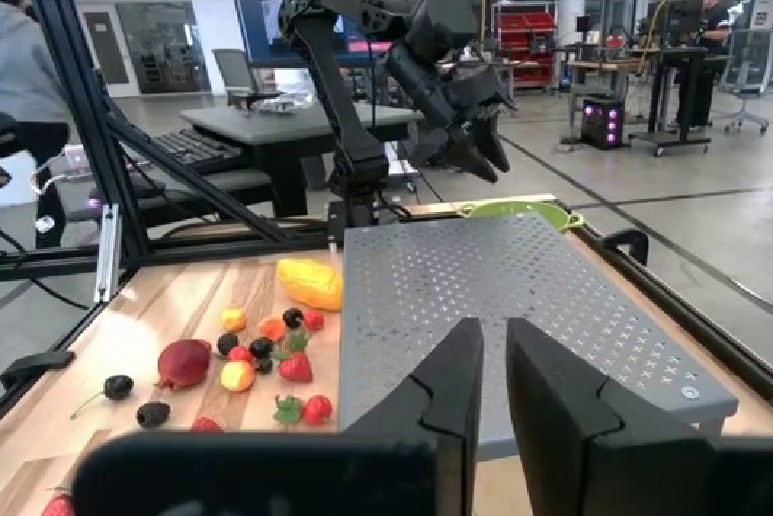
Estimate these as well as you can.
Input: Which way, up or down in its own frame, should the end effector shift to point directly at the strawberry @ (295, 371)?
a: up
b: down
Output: b
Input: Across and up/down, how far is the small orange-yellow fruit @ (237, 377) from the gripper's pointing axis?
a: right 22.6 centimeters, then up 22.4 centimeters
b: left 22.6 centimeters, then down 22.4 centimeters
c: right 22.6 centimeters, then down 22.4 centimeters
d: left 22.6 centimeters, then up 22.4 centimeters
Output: b
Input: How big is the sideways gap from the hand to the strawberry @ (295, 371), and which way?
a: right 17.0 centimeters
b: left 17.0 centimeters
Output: b
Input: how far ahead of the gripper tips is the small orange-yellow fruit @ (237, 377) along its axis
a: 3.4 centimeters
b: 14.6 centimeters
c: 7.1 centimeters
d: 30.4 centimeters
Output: d
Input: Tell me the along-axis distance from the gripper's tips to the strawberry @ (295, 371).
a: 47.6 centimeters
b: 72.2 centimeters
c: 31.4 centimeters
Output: c
